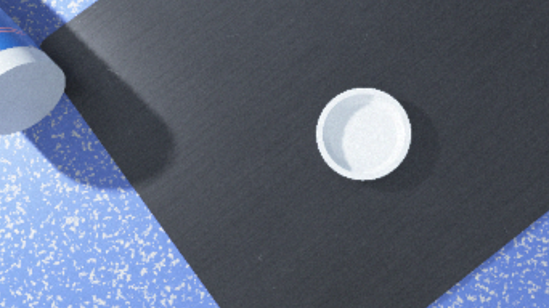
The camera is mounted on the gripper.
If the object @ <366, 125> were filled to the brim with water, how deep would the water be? 0.8 cm
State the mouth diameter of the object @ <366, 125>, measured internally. 5.8 cm
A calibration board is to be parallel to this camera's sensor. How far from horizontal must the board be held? 14°
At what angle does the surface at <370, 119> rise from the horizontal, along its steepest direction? 0°
